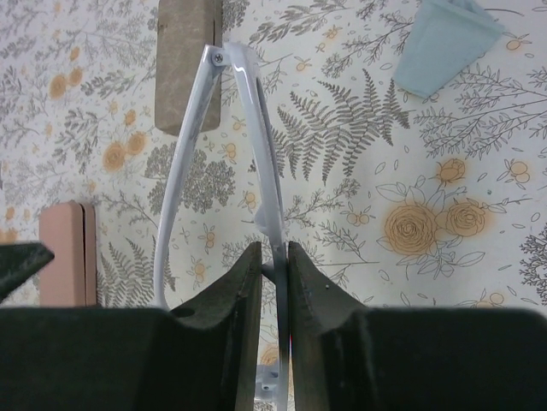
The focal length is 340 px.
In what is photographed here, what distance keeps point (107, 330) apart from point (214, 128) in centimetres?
35.3

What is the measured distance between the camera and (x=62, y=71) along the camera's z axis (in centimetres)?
50.1

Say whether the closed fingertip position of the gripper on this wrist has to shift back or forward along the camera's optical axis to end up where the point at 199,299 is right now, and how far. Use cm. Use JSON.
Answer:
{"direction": "back", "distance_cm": 6.4}

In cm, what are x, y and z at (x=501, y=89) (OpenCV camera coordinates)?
(17.4, -9.3, 25.7)

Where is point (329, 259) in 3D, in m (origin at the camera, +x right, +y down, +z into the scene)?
(0.047, 0.044, 0.299)

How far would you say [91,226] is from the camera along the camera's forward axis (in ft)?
1.393

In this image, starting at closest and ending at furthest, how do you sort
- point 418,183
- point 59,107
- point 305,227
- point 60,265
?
point 418,183, point 305,227, point 60,265, point 59,107

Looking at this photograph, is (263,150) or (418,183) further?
(418,183)

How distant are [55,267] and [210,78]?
0.417m

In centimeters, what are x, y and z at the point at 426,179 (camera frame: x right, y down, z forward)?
(12.3, -2.4, 27.3)

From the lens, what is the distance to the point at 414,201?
0.275 metres

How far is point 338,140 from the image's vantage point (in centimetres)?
30.8

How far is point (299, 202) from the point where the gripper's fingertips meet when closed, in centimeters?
17.1

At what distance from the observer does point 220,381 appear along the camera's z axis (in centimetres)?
5.8

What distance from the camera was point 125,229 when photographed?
1.340 ft

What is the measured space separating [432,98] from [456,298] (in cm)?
16.3

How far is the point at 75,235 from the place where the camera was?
0.404 meters

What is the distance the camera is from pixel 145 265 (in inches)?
15.27

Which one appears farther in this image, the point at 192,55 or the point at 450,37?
the point at 192,55

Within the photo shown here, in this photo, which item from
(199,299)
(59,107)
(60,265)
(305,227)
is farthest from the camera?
(59,107)

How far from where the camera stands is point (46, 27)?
53.3cm

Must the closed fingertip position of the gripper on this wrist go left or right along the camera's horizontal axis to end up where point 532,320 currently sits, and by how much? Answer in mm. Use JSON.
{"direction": "right", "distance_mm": 27}

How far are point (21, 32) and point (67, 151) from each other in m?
0.269

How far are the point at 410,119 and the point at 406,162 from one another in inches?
1.46

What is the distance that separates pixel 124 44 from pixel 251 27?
20.0 centimetres

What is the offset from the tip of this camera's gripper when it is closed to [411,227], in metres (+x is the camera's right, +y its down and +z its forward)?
(0.112, -0.004, 0.124)

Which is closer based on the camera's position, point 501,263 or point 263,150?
point 263,150
